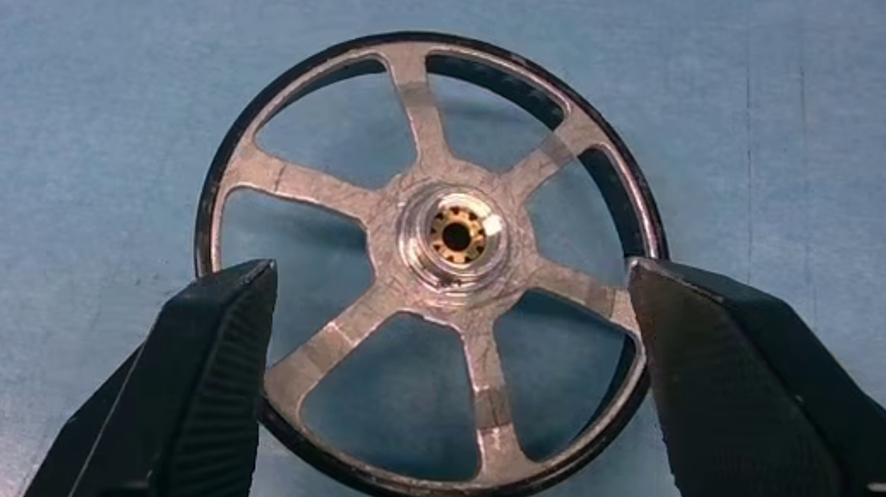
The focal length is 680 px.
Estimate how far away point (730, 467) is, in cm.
7.6
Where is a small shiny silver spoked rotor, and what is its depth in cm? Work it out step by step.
Position in the image: (453, 251)
Opposite edges: (341, 45), (537, 489)
Size in pixels = sqrt((537 - 341)^2 + (489 - 45)^2) = 485 px
Physical size: about 8.6 cm
Depth = focal length * physical size / size in pixels = 680 * 8.6 / 485 = 12.1 cm
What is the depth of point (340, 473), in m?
0.112
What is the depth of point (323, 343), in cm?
11.6
